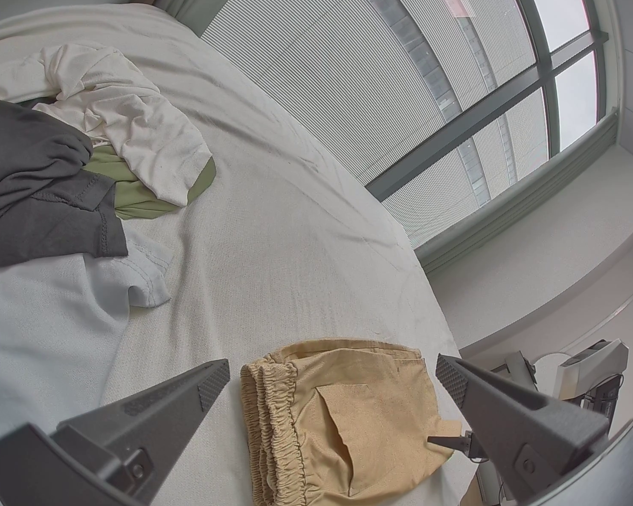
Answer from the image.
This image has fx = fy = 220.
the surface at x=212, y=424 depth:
5.8 inches.
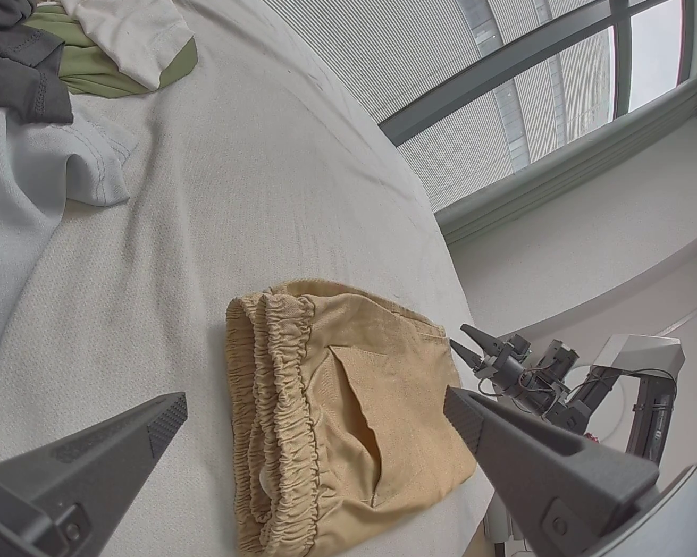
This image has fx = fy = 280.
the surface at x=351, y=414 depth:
7.3 inches.
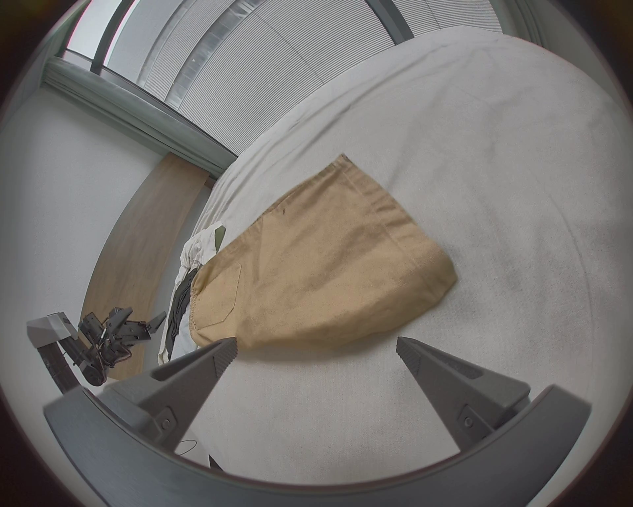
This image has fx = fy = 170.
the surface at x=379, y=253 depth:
5.5 inches.
